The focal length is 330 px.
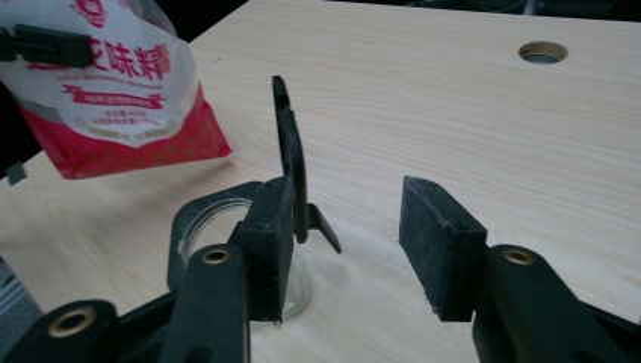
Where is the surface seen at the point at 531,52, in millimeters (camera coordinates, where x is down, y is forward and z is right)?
(-159, 403, 261)

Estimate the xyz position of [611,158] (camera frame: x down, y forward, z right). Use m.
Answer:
(-0.020, 0.279, 0.249)

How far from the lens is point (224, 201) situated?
0.229m

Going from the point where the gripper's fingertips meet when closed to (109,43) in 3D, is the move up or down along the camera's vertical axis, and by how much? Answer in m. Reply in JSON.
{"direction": "up", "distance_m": 0.104}

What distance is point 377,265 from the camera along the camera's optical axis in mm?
262

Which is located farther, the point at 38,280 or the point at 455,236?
the point at 38,280

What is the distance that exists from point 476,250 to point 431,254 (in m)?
0.012

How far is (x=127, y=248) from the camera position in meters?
0.327

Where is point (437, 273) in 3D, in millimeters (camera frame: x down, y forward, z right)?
(21, 77, 28)

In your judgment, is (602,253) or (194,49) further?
(194,49)

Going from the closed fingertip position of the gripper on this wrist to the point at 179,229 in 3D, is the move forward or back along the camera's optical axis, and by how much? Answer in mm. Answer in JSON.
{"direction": "forward", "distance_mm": 108}

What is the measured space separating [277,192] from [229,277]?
0.104ft

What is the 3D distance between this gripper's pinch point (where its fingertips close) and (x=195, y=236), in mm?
152

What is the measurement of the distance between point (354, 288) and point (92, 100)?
24.9 cm

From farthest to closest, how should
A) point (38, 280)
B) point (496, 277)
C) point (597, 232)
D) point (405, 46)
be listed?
point (405, 46) → point (38, 280) → point (597, 232) → point (496, 277)

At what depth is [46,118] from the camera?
10.08 inches

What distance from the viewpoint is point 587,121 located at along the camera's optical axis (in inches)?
12.15

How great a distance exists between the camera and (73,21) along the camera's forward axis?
219mm

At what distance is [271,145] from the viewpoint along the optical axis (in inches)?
14.88

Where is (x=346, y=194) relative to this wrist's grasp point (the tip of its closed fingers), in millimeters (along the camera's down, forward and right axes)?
(6, 200, 17)

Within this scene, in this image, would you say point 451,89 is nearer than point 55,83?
No

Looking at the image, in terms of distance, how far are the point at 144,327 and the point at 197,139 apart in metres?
0.273

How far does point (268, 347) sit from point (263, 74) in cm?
36.8

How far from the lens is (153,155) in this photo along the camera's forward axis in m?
0.306

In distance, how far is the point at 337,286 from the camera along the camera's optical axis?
258 mm

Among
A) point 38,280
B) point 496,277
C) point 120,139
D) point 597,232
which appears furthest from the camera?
point 38,280

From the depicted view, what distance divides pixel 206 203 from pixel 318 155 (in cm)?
15.2
